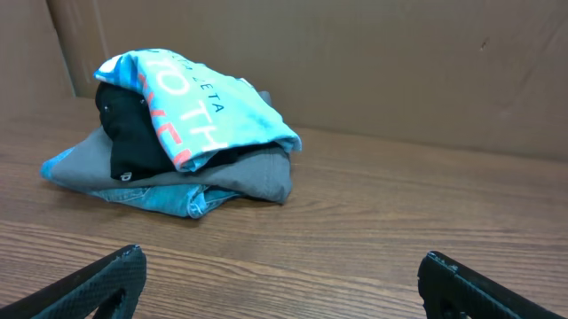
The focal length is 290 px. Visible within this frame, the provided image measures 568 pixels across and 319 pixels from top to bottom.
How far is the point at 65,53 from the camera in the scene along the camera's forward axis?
607mm

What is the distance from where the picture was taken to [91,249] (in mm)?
294

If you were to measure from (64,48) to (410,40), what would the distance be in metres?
0.692

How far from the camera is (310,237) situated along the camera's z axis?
0.339m

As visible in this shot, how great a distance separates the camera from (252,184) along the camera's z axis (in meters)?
0.355

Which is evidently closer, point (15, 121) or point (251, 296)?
point (251, 296)

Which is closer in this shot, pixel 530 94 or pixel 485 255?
pixel 485 255

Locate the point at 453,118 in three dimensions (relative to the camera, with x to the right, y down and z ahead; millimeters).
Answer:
(333, -84, 569)

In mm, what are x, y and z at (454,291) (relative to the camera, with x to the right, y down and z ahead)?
(46, 35, 77)

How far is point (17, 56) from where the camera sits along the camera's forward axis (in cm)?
52.4

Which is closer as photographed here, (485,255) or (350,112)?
(485,255)

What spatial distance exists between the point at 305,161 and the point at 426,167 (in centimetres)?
21.9

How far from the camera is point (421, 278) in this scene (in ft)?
0.316

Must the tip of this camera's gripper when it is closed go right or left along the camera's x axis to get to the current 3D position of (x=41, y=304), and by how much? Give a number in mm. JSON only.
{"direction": "left", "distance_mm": 48}

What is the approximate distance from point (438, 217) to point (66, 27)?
764 millimetres

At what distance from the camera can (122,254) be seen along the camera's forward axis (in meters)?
0.084

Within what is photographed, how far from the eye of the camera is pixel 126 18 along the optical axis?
54.8 cm

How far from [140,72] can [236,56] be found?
10.04 inches

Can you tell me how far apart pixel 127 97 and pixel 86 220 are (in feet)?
0.496

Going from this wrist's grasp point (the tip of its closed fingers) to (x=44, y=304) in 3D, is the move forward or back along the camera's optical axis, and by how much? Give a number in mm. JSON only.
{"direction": "back", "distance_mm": 37}

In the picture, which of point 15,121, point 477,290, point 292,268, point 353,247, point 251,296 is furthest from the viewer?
point 15,121

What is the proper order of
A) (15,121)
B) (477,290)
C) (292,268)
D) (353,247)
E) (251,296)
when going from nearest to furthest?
(477,290)
(251,296)
(292,268)
(353,247)
(15,121)

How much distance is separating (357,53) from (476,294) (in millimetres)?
515

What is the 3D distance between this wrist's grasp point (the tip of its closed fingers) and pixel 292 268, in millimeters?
217

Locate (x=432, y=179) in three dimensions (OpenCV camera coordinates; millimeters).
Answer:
(247, 32, 481)

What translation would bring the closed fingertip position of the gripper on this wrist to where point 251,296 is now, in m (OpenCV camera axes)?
(-0.030, 0.092, 0.170)

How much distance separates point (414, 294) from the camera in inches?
11.18
